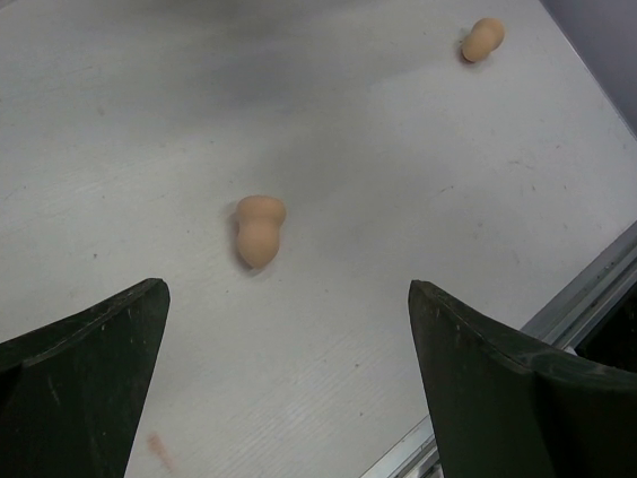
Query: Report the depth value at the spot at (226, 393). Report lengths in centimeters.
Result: 32.0 cm
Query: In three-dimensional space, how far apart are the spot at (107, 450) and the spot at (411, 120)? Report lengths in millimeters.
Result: 431 mm
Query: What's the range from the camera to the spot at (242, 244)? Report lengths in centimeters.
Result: 33.6 cm
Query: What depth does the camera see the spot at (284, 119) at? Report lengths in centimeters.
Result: 40.9 cm
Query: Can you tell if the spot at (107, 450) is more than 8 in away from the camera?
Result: no
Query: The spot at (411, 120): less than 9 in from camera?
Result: no
